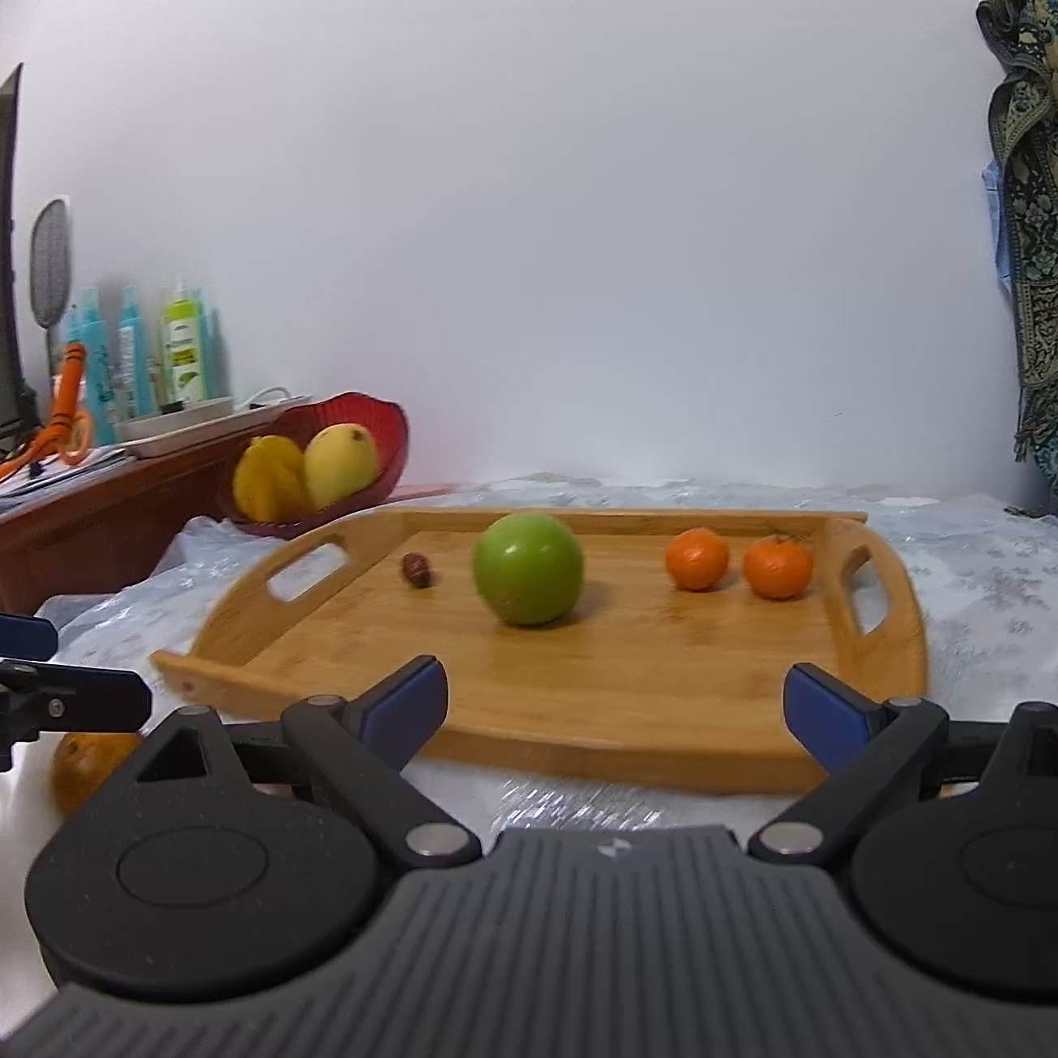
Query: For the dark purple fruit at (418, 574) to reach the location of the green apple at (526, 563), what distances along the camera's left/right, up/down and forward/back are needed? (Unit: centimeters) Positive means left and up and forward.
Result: [-7.8, 1.3, -6.5]
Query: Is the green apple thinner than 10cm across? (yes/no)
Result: Yes
